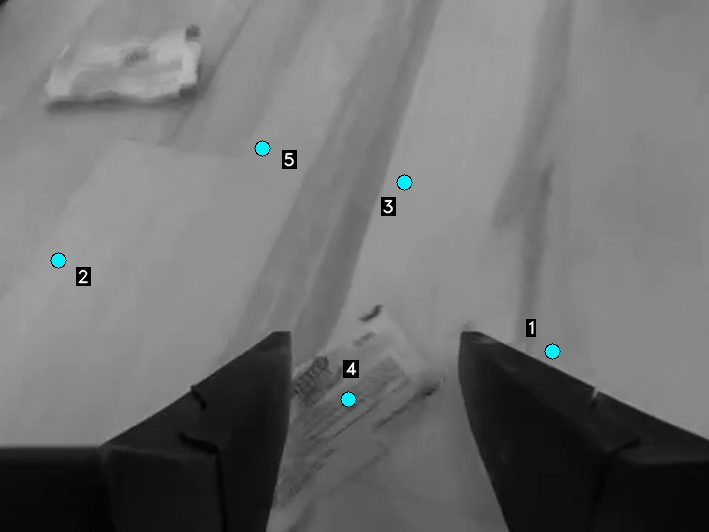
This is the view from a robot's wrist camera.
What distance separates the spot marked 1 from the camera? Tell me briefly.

I'd say 0.12 meters.

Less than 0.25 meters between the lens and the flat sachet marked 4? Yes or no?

yes

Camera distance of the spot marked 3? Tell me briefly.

The camera is 0.15 meters from the spot marked 3.

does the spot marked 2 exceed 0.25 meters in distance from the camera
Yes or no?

no

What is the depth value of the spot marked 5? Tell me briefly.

Depth: 0.15 meters.

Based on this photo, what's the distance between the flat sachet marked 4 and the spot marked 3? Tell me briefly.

Straight line: 0.07 meters.

